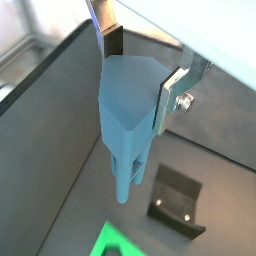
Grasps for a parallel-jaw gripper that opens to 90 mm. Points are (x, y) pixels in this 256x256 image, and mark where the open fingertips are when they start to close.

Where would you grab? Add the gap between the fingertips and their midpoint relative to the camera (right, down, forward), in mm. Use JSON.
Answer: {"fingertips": [[168, 230], [172, 212]], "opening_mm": 34, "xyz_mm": [110, 166, 373]}

